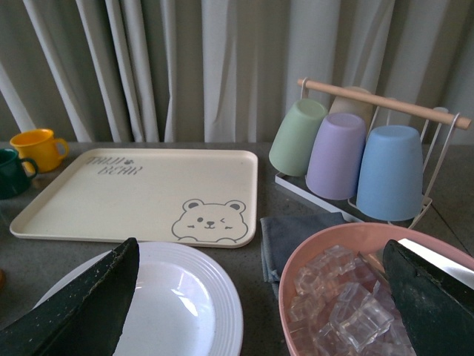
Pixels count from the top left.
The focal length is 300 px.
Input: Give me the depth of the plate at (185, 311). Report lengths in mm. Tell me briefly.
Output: The plate at (185, 311) is at a depth of 324 millimetres.
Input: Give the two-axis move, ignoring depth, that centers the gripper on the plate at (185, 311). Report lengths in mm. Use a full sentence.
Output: The in-plane displacement between the gripper axis and the plate at (185, 311) amounts to 65 millimetres to the left and 217 millimetres down.
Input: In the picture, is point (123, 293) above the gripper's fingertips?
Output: No.
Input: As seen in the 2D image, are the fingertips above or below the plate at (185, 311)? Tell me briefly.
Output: The fingertips appear above the plate at (185, 311) in the 2D image.
